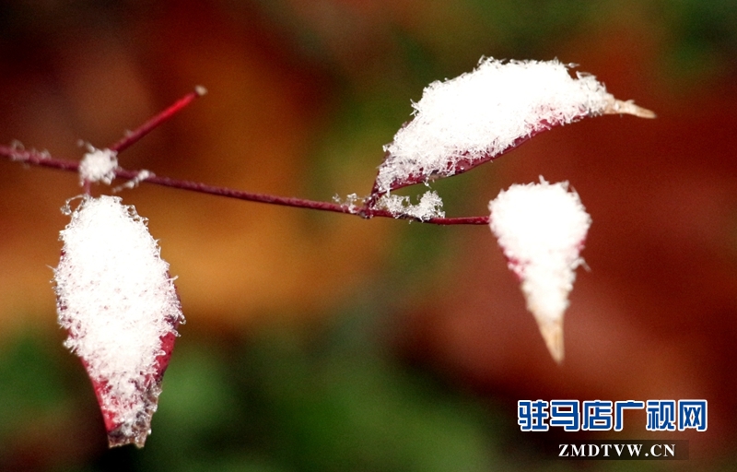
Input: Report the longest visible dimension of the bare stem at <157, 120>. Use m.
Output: around 0.015 m
